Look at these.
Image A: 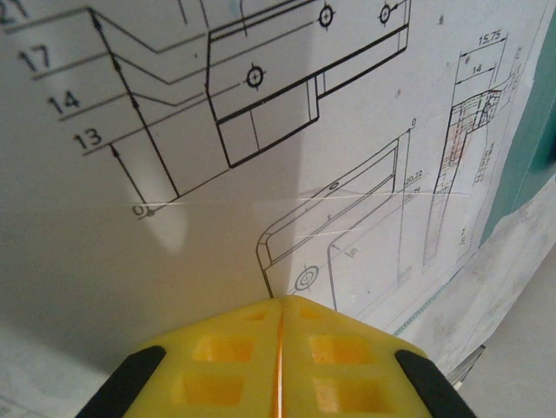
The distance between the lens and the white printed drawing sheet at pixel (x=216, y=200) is 61 mm.
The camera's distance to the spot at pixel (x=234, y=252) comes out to 70 mm.
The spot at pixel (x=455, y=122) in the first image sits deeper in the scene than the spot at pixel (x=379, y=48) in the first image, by 42 mm.
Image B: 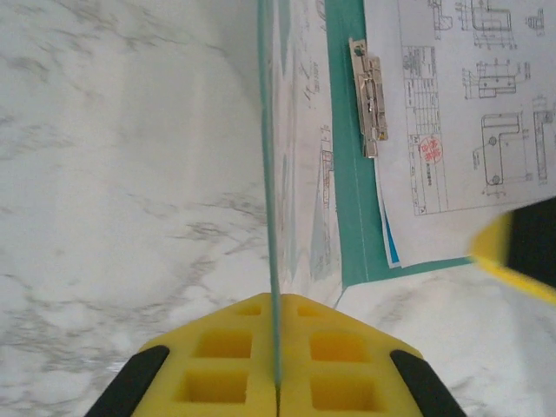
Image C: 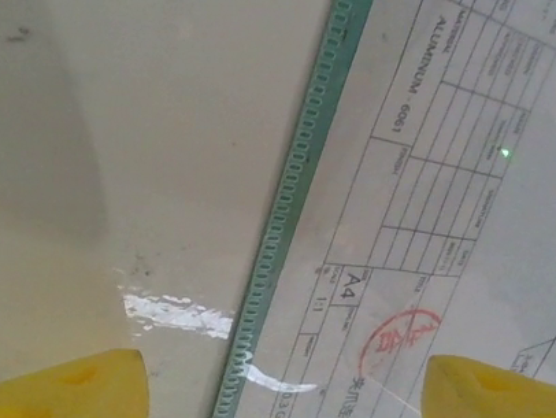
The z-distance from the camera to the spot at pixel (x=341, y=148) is 100 mm.
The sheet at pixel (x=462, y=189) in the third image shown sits 117 mm from the camera.
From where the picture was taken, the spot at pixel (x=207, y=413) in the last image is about 113 mm away.
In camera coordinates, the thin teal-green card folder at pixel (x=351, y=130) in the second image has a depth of 283 mm.
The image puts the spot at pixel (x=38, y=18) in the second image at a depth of 238 mm.
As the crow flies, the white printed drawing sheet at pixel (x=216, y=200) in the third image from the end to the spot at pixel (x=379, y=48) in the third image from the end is 44 mm.
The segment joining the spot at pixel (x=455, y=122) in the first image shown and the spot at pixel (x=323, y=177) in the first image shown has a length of 61 mm.
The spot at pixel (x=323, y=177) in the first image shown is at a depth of 75 mm.
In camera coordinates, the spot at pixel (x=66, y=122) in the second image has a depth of 241 mm.
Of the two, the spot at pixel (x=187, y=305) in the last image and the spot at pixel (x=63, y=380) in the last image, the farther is the spot at pixel (x=187, y=305) in the last image.
